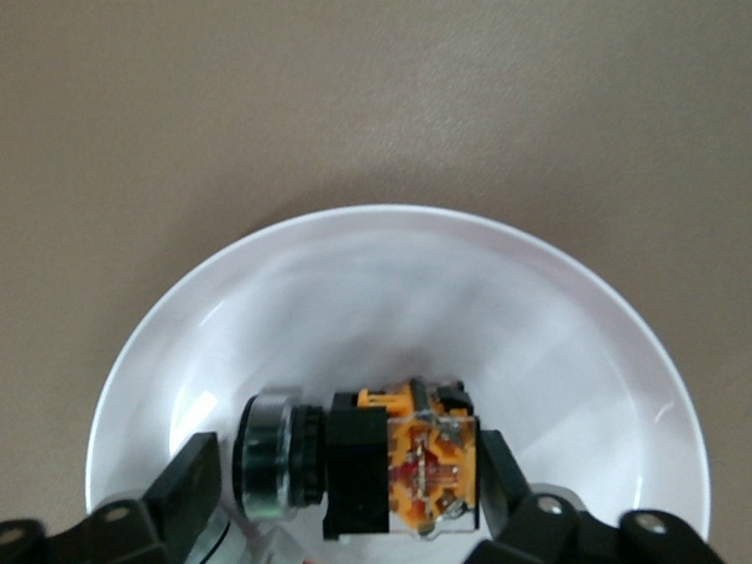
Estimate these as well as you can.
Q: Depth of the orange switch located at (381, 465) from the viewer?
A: 5.2 inches.
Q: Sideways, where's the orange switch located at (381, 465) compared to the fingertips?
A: Right 0.4 inches.
